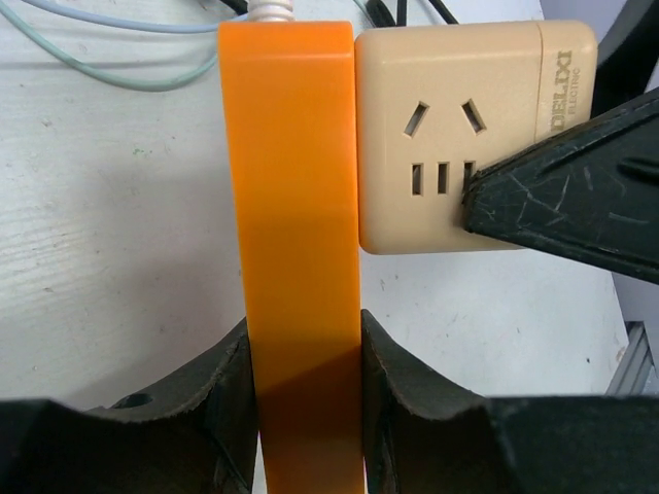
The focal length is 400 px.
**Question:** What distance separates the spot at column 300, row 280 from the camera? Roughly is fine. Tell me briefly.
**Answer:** Close to 105 mm.

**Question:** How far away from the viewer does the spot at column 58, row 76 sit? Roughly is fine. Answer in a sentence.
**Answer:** It's roughly 156 mm from the lens.

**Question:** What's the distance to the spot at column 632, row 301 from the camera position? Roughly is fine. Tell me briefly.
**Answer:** 619 mm or so.

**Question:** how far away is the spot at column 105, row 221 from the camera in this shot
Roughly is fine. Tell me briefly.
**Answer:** 160 mm from the camera.

